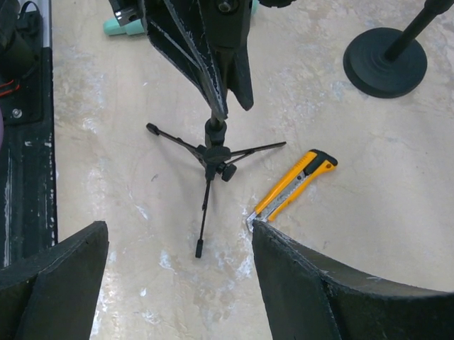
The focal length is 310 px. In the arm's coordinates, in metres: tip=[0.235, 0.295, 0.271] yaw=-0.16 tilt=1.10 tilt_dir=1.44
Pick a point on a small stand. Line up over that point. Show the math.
Small stand: at (385, 57)
Going straight down, the gripper lands at: (193, 251)
Error right in the picture ≈ 0.272 m
Error up in the picture ≈ 0.260 m
Picture right, in the arm's axes = (cos(yaw), sin(yaw)) = (cos(-0.16), sin(-0.16)) = (0.987, -0.159)
Picture up, in the arm's axes = (-sin(yaw), cos(yaw)) = (0.159, 0.987)
Move = error right × picture right + error up × picture up = 0.272 × (0.987, -0.159) + 0.260 × (0.159, 0.987) = (0.310, 0.213) m
New position = tip + move = (0.235, 0.295) + (0.310, 0.213) = (0.545, 0.508) m
Length of the move = √(0.310² + 0.213²) = 0.376 m
Lined up before moving (within 0.02 m)? 0.376 ≥ 0.02, so no
